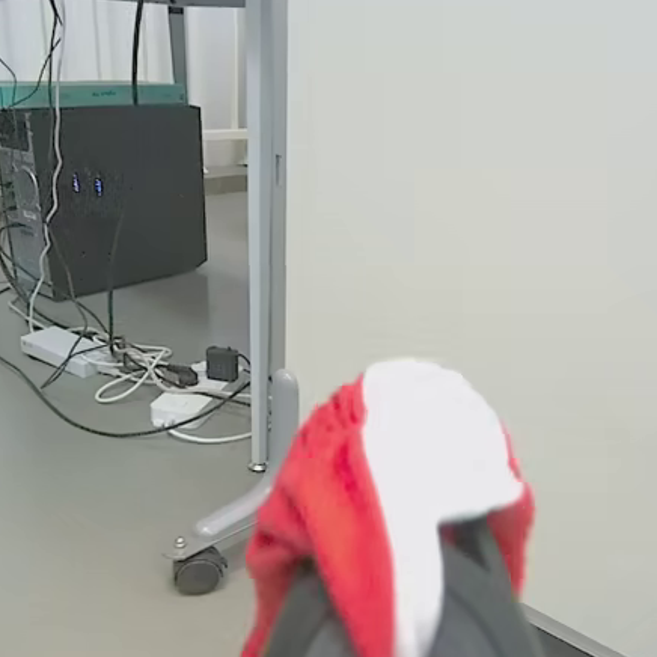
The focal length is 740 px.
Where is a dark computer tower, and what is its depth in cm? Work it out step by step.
Location: (130, 220)
Edges: (2, 207), (203, 184)
Span in pixels = √((203 - 2)² + (207 - 184)²) = 202 px
Actual span ≈ 57.0 cm
Depth = focal length × actual span / span in pixels = 740 × 57.0 / 202 = 208.8 cm
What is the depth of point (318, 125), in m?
0.792
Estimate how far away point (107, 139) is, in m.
1.819
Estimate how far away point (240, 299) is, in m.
2.078
